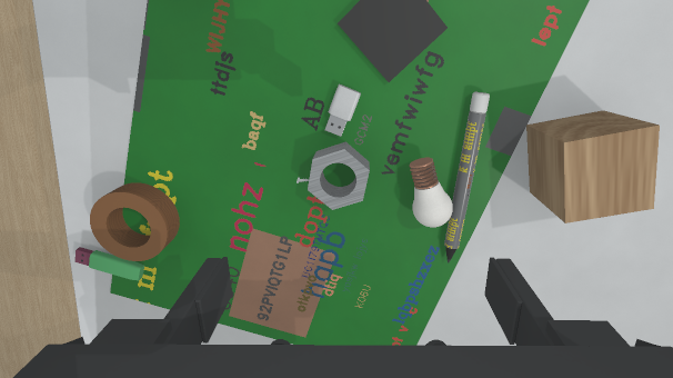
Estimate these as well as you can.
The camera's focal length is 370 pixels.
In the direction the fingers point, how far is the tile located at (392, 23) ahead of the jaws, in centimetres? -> About 13 centimetres.
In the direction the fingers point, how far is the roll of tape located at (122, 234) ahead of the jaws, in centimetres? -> About 13 centimetres.
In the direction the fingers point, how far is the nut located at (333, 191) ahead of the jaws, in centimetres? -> About 12 centimetres.
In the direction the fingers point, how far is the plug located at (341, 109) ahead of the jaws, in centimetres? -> About 13 centimetres.
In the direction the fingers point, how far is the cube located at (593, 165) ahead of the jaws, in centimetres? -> About 8 centimetres.
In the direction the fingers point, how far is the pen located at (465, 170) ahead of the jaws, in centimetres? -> About 12 centimetres.
